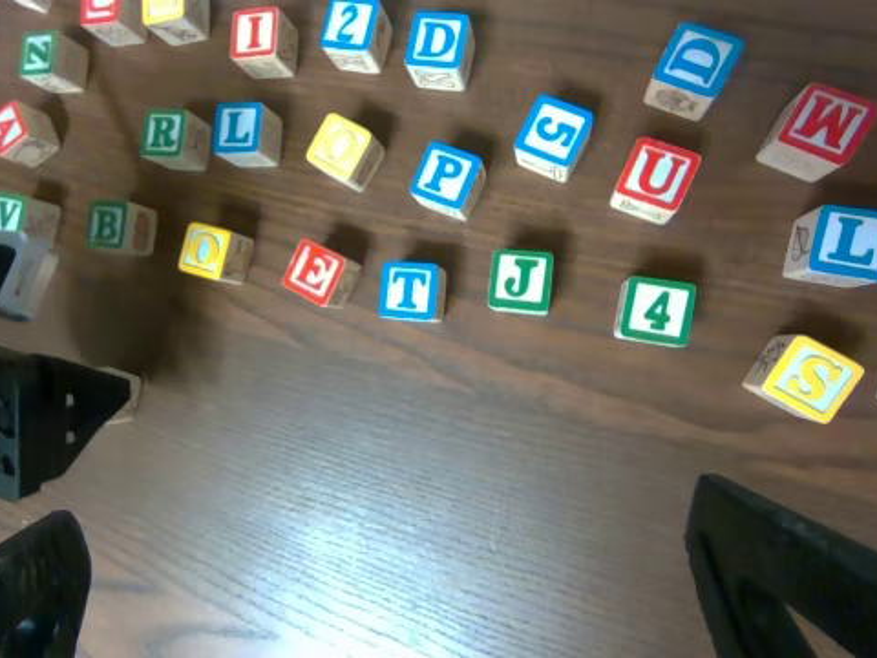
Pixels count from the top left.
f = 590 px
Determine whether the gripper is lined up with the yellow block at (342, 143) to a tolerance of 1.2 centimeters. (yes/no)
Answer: no
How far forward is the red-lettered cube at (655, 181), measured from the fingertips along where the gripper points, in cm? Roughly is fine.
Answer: about 21 centimeters
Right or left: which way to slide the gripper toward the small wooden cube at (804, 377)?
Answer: right
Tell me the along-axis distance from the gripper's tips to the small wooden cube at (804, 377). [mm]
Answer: about 158 millimeters
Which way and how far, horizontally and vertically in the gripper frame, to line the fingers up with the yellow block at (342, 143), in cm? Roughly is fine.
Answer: left: 2 centimeters, up: 3 centimeters
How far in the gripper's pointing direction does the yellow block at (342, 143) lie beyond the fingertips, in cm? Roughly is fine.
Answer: about 27 centimeters
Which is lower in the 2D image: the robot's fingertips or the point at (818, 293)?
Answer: the robot's fingertips
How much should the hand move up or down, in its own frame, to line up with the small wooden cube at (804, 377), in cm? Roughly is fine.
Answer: down: 6 centimeters
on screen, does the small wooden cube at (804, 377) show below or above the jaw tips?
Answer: above
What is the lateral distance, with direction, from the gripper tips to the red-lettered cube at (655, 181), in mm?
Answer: right: 136 millimeters
